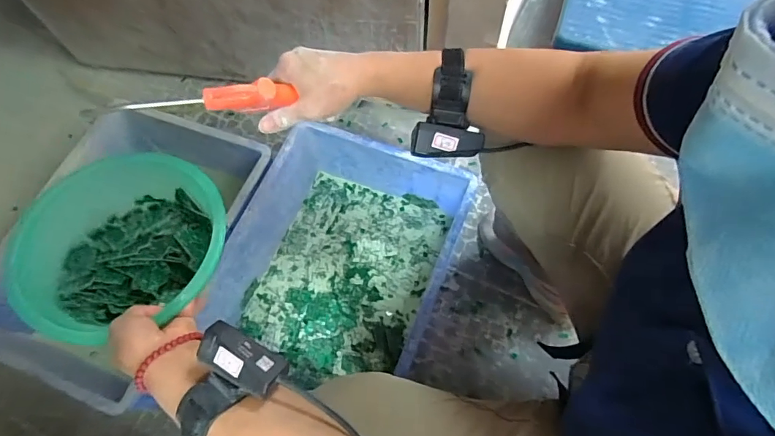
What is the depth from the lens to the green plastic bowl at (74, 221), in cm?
51.4
